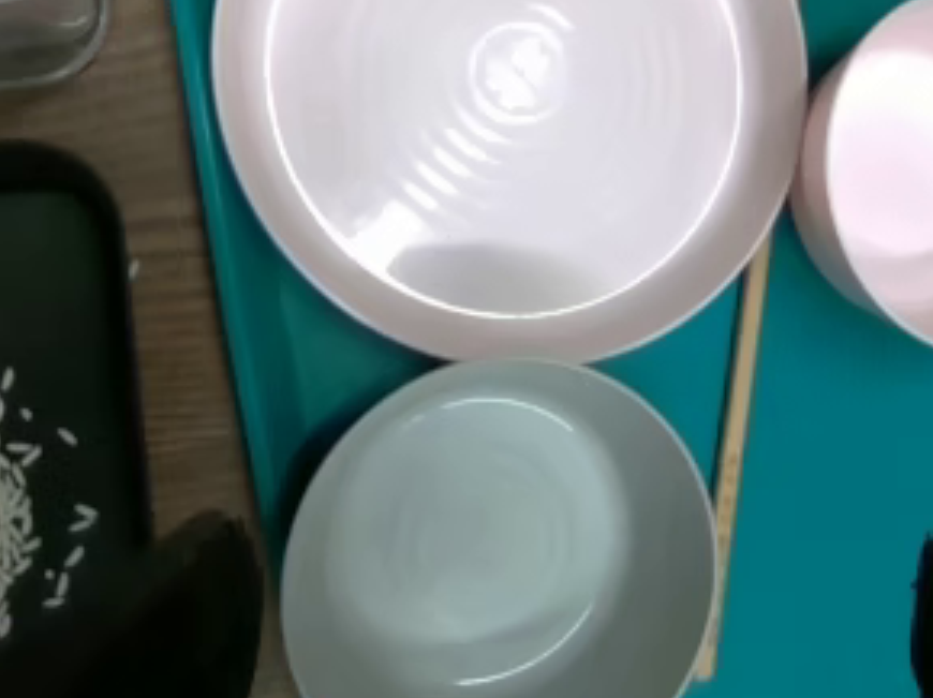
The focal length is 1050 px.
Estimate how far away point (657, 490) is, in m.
0.311
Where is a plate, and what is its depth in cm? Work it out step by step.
Position in the image: (506, 36)
Edge pixels: (213, 64), (802, 64)
Apparent span = 802 - 213 = 589 px
Actual span: about 18.5 cm
Depth = focal length * actual span / apparent span = 1050 * 18.5 / 589 = 33.0 cm
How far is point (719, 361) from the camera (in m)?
0.352
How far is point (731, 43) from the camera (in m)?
0.357
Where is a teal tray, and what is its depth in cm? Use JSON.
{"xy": [899, 445], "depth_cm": 37.2}
